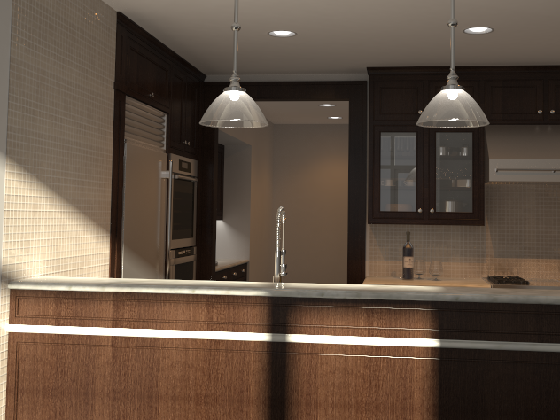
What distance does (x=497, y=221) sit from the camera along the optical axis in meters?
6.34

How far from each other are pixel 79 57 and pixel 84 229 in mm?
913

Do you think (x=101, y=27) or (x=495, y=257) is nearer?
(x=101, y=27)

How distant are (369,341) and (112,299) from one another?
3.61 ft

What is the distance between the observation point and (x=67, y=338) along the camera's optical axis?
3.39 metres

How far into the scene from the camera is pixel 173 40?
211 inches

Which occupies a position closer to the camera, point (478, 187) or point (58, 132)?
point (58, 132)

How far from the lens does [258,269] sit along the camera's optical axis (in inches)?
363

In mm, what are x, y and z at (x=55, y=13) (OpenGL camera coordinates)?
(-1096, 957, -3785)

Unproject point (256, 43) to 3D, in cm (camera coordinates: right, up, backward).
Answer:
(-16, 116, -542)

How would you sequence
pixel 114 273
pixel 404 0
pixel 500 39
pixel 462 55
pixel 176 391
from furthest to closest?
pixel 462 55 → pixel 500 39 → pixel 114 273 → pixel 404 0 → pixel 176 391

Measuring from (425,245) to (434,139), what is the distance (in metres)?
0.89

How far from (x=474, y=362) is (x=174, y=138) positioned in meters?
3.34

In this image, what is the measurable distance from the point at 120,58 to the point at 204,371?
2.17 m

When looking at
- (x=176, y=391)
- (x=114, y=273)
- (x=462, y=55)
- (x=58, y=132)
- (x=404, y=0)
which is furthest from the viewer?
(x=462, y=55)

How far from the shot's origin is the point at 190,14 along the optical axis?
464 centimetres

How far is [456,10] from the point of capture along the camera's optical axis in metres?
4.43

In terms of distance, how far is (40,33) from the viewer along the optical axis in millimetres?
3633

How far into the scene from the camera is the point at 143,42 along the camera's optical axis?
509cm

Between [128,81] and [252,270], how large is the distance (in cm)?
437

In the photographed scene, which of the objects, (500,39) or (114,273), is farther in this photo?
(500,39)

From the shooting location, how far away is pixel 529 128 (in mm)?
5982

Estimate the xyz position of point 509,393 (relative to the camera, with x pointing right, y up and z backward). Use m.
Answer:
(0.91, -0.72, -3.13)
